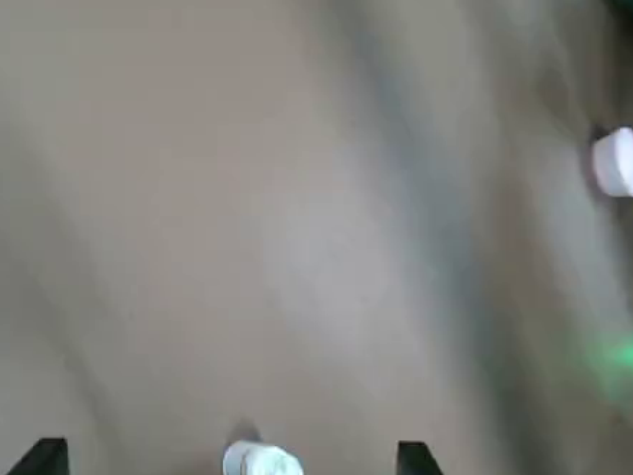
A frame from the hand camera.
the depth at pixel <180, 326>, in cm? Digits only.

38.9

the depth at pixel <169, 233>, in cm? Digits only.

39.6

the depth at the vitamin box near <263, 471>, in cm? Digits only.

36.3

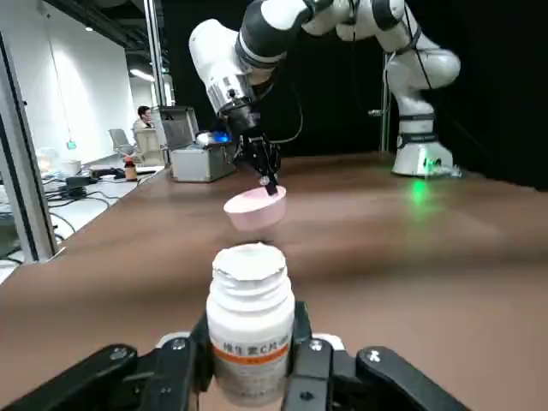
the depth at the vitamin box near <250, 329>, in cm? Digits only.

11.3

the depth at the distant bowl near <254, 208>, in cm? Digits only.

60.1

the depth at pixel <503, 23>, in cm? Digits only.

92.8

